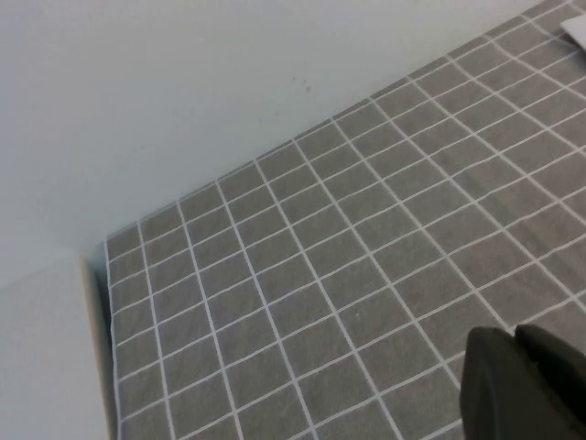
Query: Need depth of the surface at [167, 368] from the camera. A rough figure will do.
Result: 465 millimeters
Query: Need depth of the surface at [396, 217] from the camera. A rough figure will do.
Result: 493 millimeters
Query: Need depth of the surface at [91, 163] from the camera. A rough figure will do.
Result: 564 millimeters
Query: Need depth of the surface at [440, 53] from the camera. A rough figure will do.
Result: 636 millimeters
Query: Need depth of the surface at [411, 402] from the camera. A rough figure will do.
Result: 370 millimeters
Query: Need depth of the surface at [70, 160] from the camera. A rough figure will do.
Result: 553 millimeters
